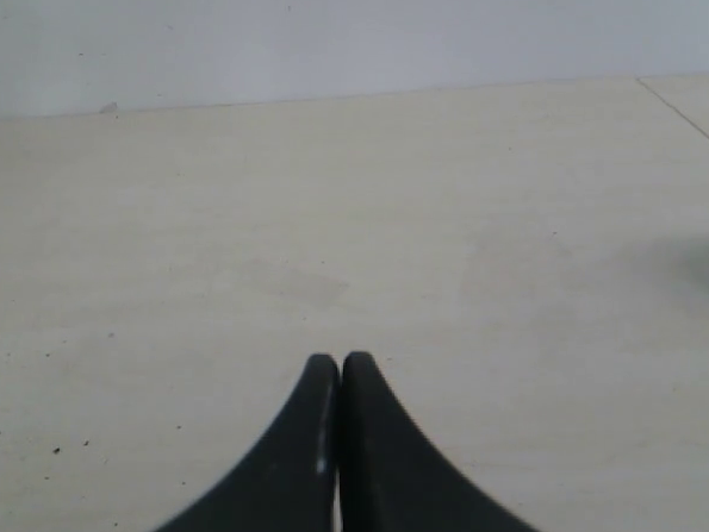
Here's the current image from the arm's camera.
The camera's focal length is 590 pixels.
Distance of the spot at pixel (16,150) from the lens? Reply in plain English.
Looking through the camera, the spot at pixel (16,150) is about 58.4cm away.
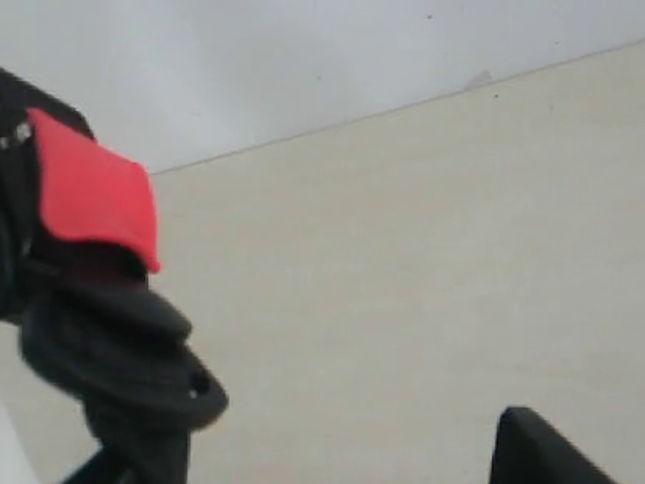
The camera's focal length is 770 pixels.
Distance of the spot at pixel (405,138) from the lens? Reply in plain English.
Looking through the camera, the spot at pixel (405,138) is about 56.4cm away.
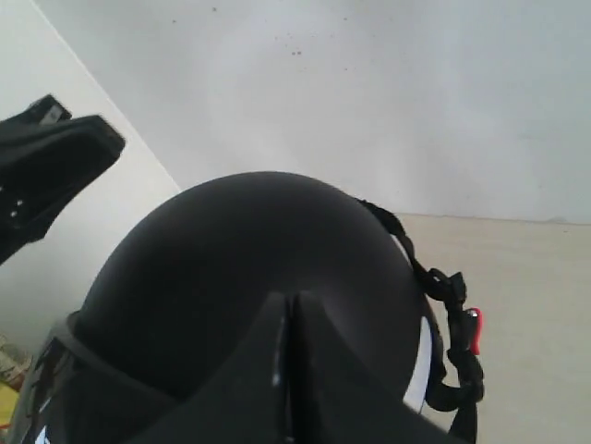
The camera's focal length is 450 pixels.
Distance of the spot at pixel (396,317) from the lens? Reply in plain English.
Looking through the camera, the spot at pixel (396,317) is about 24.8cm away.
